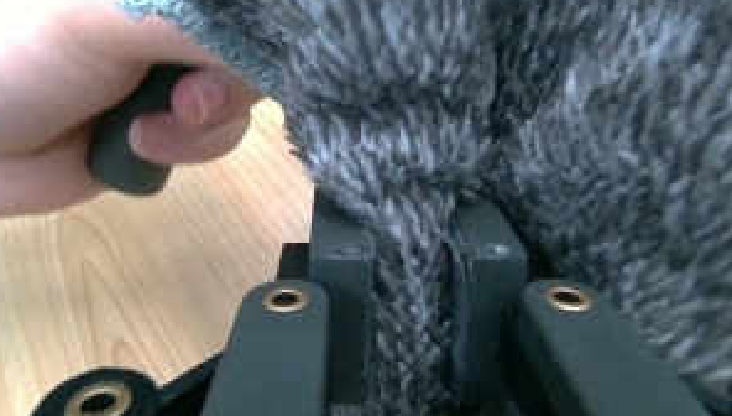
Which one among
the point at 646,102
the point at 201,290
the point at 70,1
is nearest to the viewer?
the point at 646,102

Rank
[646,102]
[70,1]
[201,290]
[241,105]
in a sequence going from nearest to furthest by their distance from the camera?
[646,102] → [70,1] → [241,105] → [201,290]

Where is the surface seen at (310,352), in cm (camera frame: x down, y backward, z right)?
(1.6, -6.1, -0.6)

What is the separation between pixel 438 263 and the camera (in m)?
0.08

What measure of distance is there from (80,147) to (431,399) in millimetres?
120

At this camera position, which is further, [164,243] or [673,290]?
[164,243]

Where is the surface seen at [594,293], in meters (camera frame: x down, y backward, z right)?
(0.011, -0.072, 0.030)

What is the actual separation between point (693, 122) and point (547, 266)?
0.099 ft

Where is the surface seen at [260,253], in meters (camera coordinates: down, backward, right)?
(0.021, -0.244, -0.048)

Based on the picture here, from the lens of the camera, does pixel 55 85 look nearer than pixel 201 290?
Yes

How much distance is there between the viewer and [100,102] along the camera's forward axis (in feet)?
0.42

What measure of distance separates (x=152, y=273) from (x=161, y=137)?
11.9 centimetres

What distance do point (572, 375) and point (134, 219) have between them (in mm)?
249

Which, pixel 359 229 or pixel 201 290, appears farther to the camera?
pixel 201 290

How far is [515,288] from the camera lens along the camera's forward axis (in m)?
0.08

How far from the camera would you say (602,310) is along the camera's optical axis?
0.224 feet

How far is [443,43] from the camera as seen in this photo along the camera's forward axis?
6.9cm

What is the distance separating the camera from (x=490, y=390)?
3.15 inches

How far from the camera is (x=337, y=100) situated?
0.07 meters

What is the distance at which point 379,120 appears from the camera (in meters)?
0.08

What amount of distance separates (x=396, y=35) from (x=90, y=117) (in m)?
0.11

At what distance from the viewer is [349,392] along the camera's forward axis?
0.257 ft

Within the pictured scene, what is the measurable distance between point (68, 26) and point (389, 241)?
9.0 centimetres
